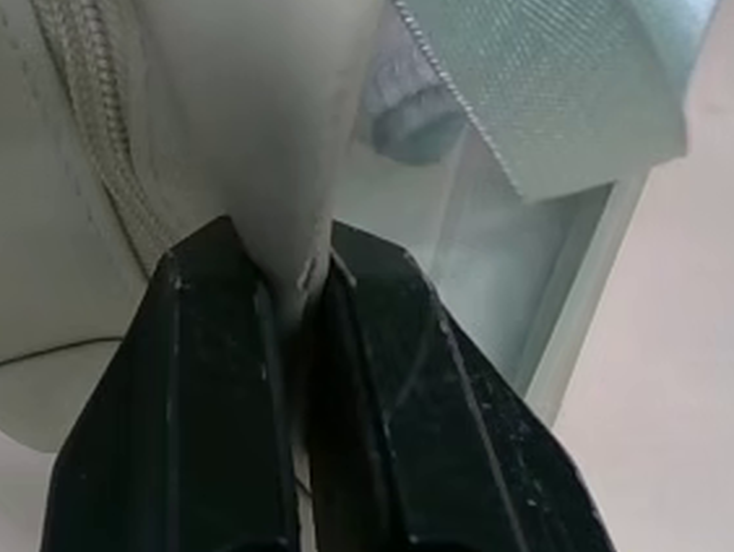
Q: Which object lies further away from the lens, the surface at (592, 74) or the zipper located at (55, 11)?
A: The surface at (592, 74)
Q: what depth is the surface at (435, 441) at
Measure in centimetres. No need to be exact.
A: Approximately 7 centimetres
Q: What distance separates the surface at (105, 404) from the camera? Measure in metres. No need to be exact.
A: Approximately 0.07 metres
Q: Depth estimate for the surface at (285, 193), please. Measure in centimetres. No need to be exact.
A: Approximately 8 centimetres
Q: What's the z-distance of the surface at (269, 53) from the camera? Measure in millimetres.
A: Approximately 74 millimetres
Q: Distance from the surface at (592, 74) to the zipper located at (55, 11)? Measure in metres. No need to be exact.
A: Approximately 0.07 metres
